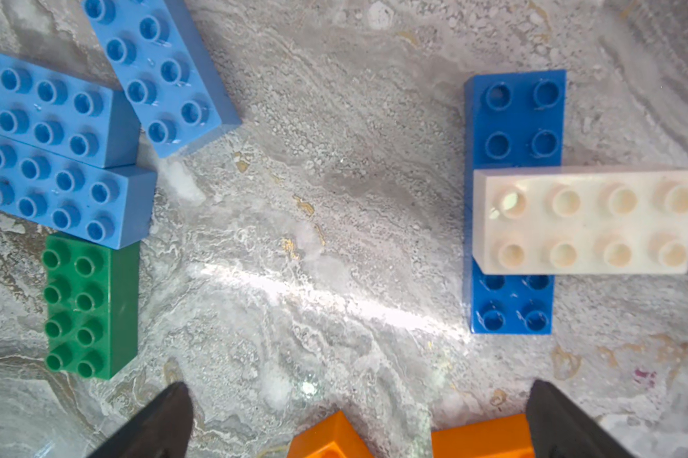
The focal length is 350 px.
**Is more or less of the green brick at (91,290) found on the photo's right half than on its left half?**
Less

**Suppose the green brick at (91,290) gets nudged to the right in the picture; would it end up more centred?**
Yes

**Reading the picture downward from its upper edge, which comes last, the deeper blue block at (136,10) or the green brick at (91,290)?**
The green brick

